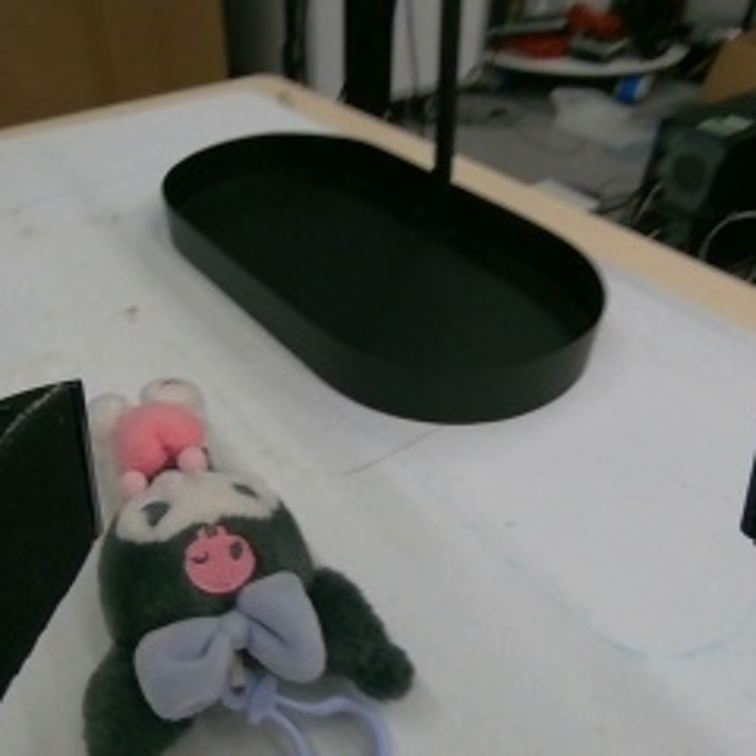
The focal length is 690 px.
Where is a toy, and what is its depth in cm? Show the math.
Pixel: (231, 618)
Edges: (105, 611), (373, 611)
Size in the image = 373 - 105 = 268 px
True size ≈ 7.6 cm
Distance = focal length × true size / size in the image = 690 × 7.6 / 268 = 19.6 cm
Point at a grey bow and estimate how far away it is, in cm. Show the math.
Pixel: (187, 656)
Edges: (139, 679), (315, 620)
Size in the image = √((315 - 139)² + (679 - 620)²) = 186 px
True size ≈ 4.6 cm
Distance = focal length × true size / size in the image = 690 × 4.6 / 186 = 17.1 cm
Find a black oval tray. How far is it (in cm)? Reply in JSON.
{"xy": [426, 297], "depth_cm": 37.6}
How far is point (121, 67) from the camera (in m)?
2.021
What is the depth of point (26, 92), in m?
1.927
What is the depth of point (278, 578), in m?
0.188
